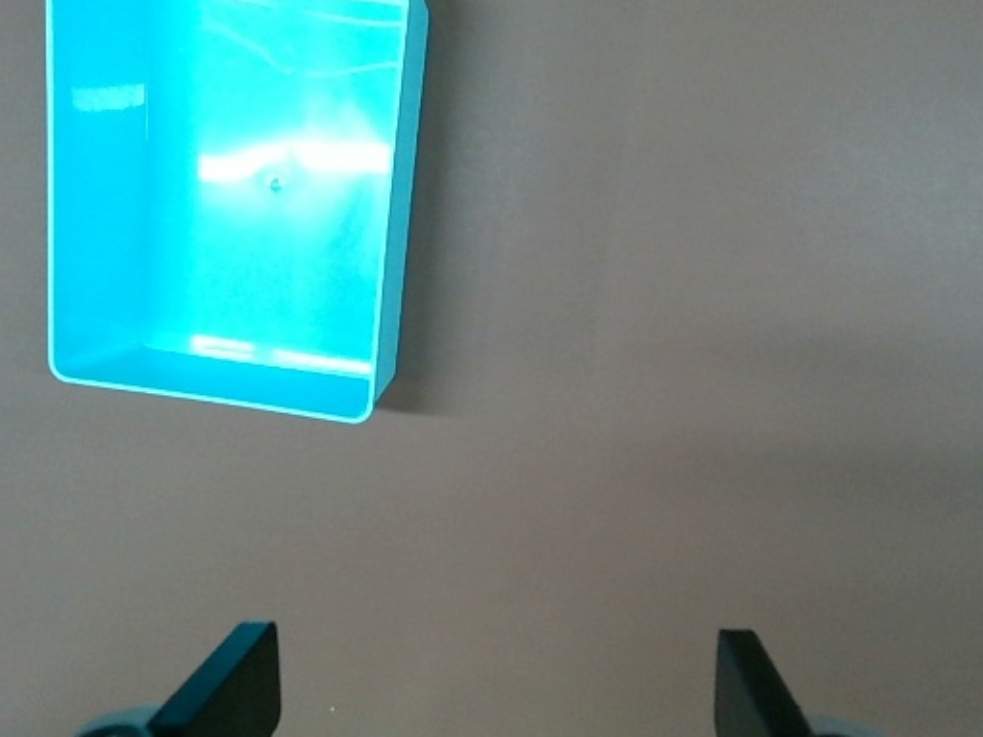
Distance from the fingertips to the bin near column 394, row 171: seventeen inches.
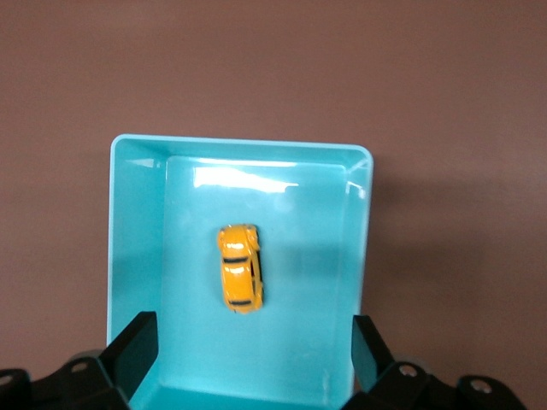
Distance from the fingertips to the car near column 239, row 267: eight inches.
